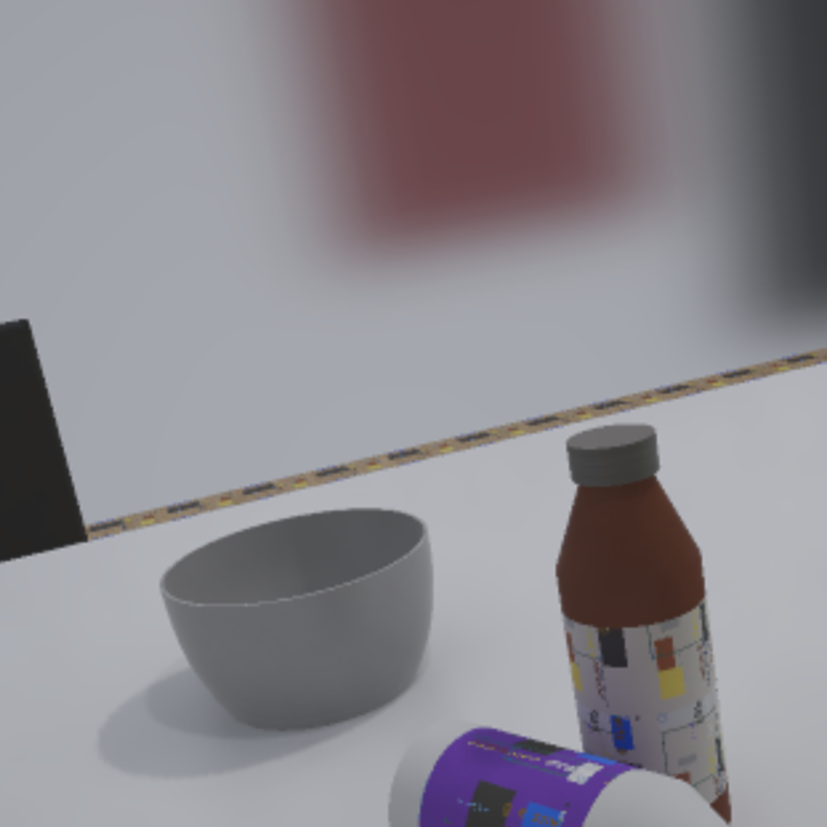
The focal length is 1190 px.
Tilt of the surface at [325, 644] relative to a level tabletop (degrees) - 82°
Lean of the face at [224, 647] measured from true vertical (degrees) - 6°
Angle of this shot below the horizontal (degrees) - 12°
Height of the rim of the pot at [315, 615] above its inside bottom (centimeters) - 7.0 cm
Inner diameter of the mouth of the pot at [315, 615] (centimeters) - 13.1 cm
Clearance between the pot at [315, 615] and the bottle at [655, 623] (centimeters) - 12.8 cm
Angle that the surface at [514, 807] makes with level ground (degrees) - 43°
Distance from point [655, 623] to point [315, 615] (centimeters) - 18.4 cm
